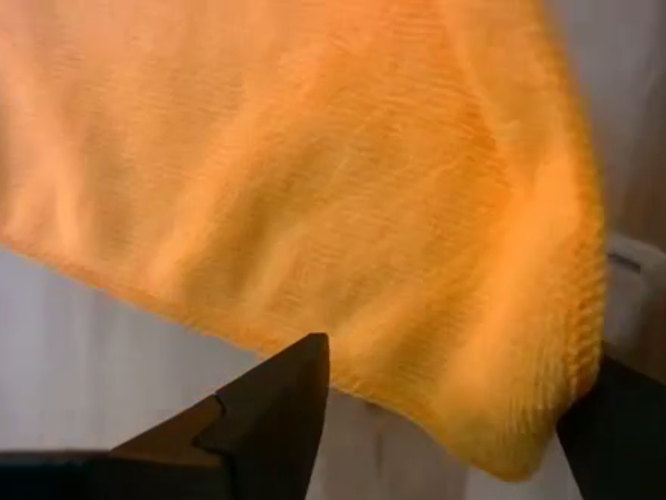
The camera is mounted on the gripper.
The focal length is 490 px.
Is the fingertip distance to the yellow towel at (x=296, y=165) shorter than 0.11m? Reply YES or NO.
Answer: YES
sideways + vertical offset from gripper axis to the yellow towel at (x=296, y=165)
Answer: left: 0.035m and up: 0.040m
